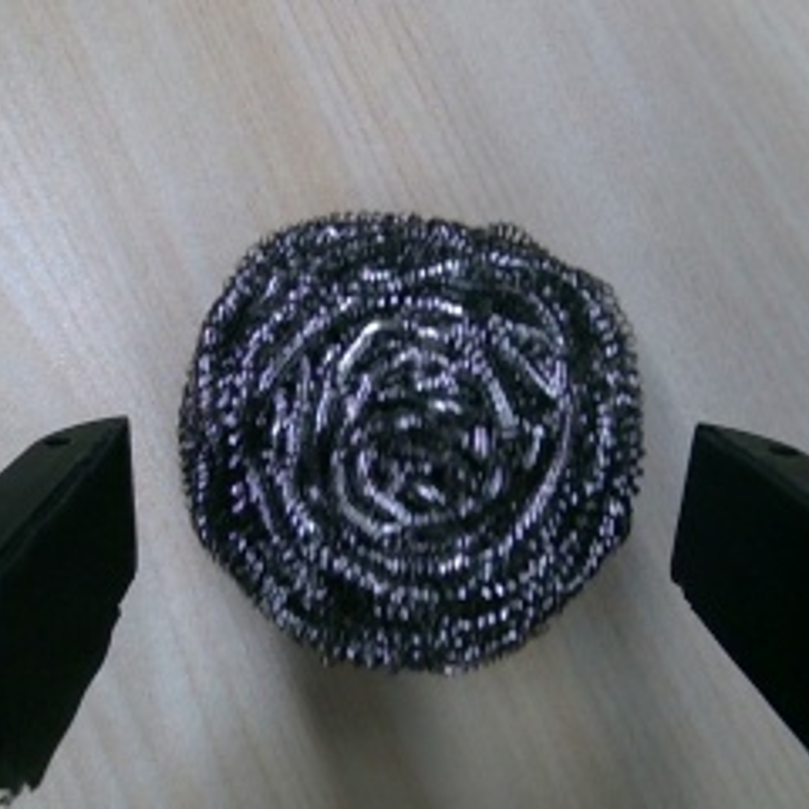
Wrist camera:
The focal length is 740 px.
1. how wide would u say the shiny coil is
5.5 cm
2. Could you estimate how far the shiny coil is from the camera?
8.3 cm
